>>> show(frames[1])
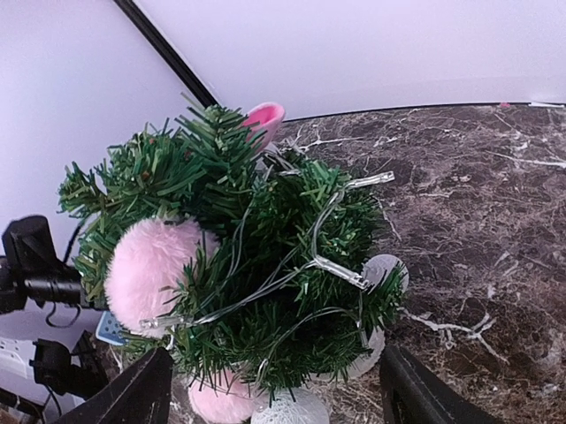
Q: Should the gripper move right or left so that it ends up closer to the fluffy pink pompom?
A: left
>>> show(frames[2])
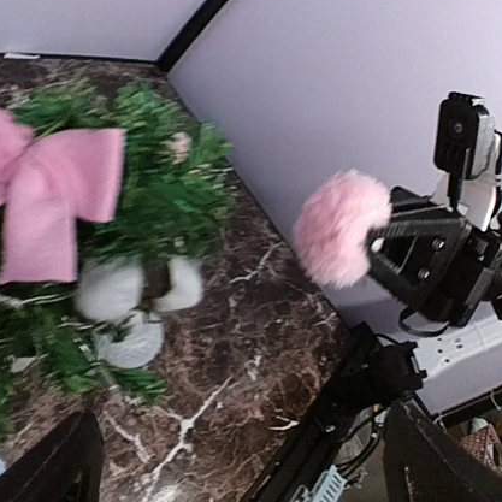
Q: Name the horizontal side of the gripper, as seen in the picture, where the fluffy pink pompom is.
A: right
